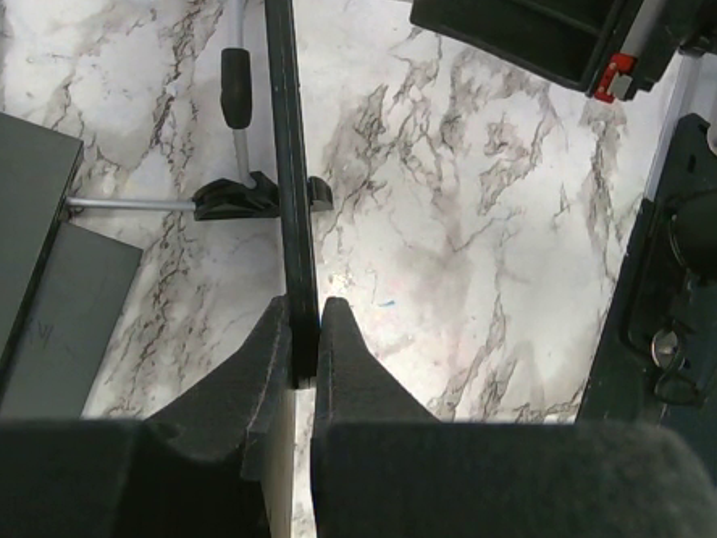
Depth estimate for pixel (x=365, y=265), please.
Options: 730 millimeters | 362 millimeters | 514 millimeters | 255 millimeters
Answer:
362 millimeters
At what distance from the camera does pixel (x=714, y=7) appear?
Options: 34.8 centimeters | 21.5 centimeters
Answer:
21.5 centimeters
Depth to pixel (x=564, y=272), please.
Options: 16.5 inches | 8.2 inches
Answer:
16.5 inches
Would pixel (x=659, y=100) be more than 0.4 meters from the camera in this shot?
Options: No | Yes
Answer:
Yes
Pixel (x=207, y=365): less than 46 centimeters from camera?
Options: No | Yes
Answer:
Yes
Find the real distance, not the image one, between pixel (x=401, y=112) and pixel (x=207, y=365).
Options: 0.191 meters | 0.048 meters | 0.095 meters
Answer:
0.191 meters
